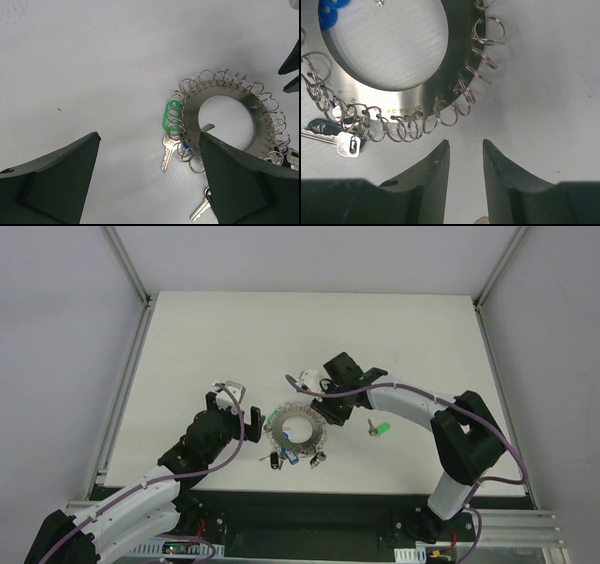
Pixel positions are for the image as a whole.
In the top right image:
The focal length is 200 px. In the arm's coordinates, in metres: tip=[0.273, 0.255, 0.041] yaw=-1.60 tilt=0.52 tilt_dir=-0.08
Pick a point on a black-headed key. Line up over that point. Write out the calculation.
Black-headed key: pixel (319, 126)
Spot straight below the gripper: (465, 129)
Gap right in the picture ≈ -0.125 m
Gap up in the picture ≈ 0.005 m
Picture right, in the arm's axes = (cos(yaw), sin(yaw)) = (cos(-1.60), sin(-1.60)) = (-0.029, -1.000)
Picture up, in the arm's axes = (-sin(yaw), cos(yaw)) = (1.000, -0.029)
Move = gap right * picture right + gap up * picture up = -0.125 * (-0.029, -1.000) + 0.005 * (1.000, -0.029) = (0.009, 0.125) m
Goal = tip + move = (0.273, 0.255) + (0.009, 0.125) = (0.282, 0.380) m
Distance to move = sqrt(0.009^2 + 0.125^2) = 0.125 m
Lined up before moving (within 0.02 m)? 0.125 >= 0.02, so no
